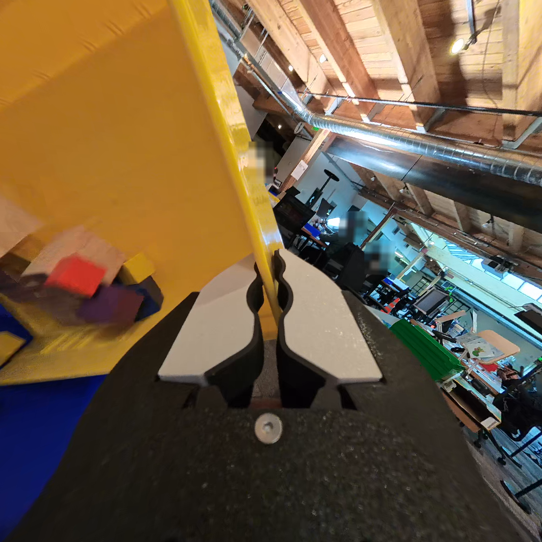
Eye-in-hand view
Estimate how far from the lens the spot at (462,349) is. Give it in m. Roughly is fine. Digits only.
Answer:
2.0
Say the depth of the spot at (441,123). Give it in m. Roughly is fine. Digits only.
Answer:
3.6
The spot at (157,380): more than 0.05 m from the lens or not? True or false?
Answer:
true
